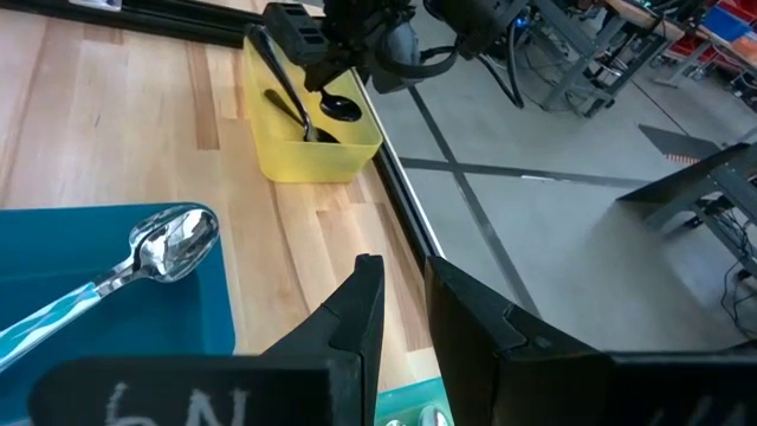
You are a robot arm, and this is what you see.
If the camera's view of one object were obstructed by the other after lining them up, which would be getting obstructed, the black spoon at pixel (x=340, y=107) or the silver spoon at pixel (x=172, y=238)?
the black spoon
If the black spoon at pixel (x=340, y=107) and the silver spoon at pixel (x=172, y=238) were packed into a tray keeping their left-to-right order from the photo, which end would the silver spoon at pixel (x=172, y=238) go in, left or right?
left
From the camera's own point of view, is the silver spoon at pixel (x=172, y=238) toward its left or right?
left
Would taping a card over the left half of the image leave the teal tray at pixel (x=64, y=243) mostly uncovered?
no
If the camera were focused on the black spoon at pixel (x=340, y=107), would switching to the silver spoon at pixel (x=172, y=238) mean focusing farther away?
no
